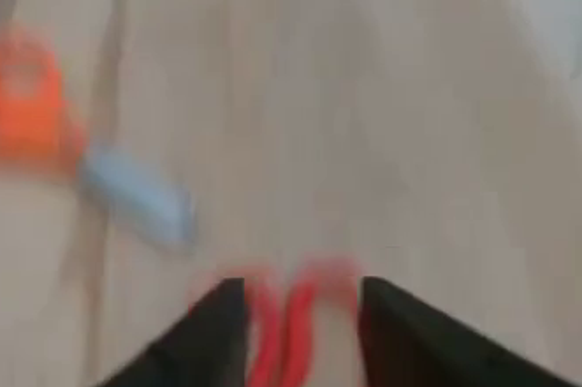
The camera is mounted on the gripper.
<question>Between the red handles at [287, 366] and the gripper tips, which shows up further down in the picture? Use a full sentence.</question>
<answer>The red handles at [287, 366] is further down in the picture.</answer>
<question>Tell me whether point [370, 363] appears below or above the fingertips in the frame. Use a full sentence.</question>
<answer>Point [370, 363] appears below the fingertips in the frame.</answer>
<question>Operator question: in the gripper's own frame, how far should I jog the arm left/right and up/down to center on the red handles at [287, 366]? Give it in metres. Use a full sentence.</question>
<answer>The in-plane displacement from the gripper axis to the red handles at [287, 366] amounts to 0.001 meters to the right and 0.050 meters down.</answer>
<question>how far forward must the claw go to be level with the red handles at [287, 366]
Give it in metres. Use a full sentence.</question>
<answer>In the pointing direction, the distance still to close between the jaws and the red handles at [287, 366] is 0.046 meters.</answer>
